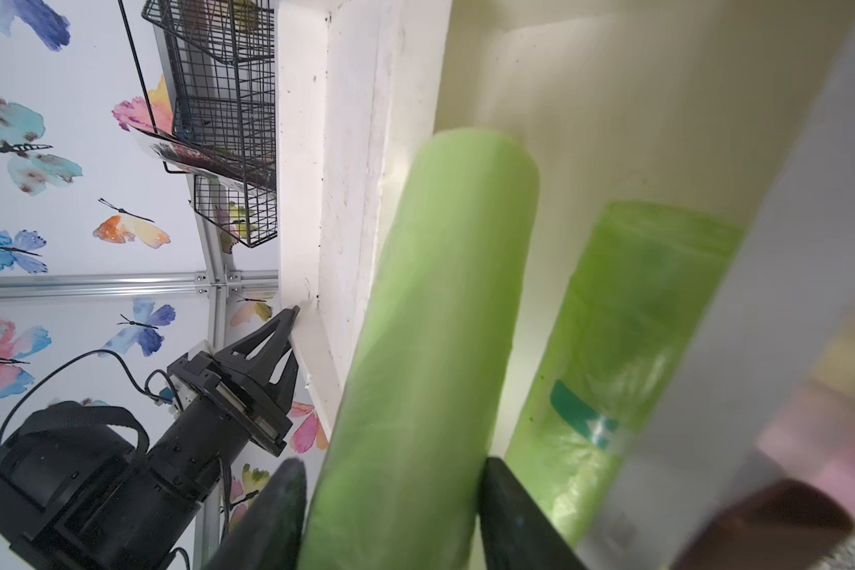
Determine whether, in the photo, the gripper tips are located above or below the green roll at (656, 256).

In the photo, the gripper tips are below the green roll at (656, 256).

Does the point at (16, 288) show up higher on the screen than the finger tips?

Yes.

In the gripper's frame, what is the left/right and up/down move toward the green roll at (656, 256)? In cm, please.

It's 6.8 cm right and 5.4 cm up in the gripper's frame.

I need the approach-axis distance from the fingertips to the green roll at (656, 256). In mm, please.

18 mm forward.

